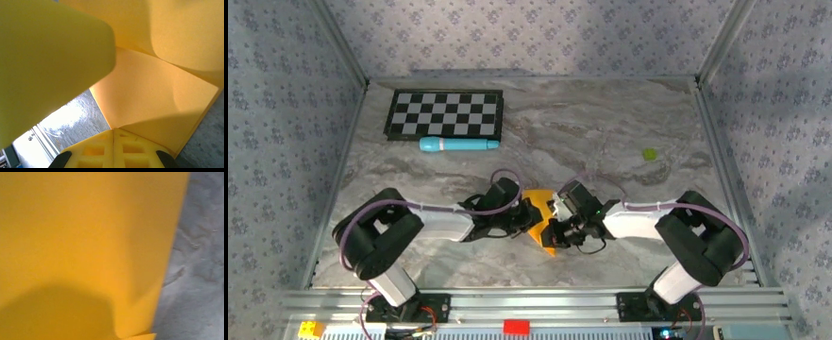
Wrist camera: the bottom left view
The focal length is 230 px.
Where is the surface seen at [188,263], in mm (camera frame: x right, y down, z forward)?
(48, 5, 144)

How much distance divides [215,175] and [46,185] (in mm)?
111

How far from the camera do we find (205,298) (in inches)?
6.86

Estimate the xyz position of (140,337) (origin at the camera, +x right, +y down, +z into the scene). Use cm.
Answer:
(1.6, 4.4, 12.3)

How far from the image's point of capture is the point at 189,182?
0.12 meters

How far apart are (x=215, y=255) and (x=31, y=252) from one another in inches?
5.48

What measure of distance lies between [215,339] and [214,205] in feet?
0.45

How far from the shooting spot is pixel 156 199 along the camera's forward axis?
109mm

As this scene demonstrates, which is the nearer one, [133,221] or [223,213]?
[133,221]

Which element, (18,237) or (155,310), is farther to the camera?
(155,310)

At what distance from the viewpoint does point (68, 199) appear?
0.261 feet

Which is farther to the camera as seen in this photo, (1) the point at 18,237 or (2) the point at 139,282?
(2) the point at 139,282

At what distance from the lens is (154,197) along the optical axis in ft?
0.35

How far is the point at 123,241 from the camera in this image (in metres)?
0.10

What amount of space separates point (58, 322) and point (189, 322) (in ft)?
0.37

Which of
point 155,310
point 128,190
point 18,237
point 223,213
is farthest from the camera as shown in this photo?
point 223,213

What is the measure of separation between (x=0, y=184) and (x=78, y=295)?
1.75 inches

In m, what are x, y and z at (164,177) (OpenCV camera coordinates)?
(0.024, -0.037, 0.109)

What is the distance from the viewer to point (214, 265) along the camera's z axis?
0.564ft

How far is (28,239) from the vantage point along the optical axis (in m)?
0.07

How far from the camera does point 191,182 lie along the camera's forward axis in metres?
0.13

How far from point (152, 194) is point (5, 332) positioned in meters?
0.08

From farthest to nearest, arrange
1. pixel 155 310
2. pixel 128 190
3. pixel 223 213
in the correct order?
pixel 223 213, pixel 155 310, pixel 128 190
